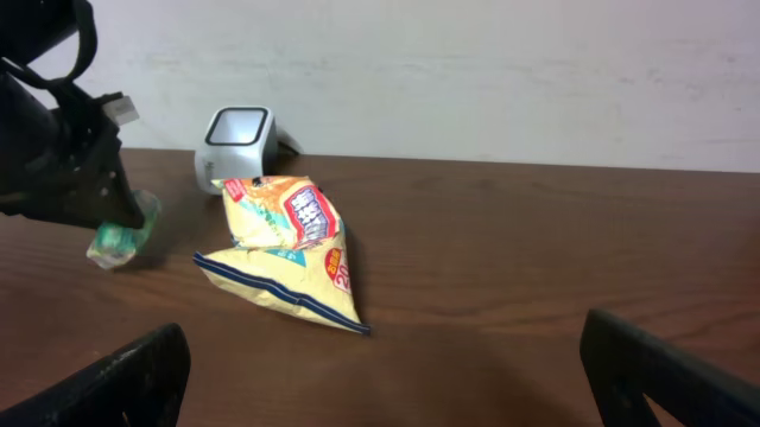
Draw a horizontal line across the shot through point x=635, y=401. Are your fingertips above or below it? Above
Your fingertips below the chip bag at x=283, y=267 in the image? Yes
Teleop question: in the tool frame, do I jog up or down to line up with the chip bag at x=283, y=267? Down
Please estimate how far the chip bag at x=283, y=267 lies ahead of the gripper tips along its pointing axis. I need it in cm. 17 cm
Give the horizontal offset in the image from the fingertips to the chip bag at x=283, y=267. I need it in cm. Left: 7 cm
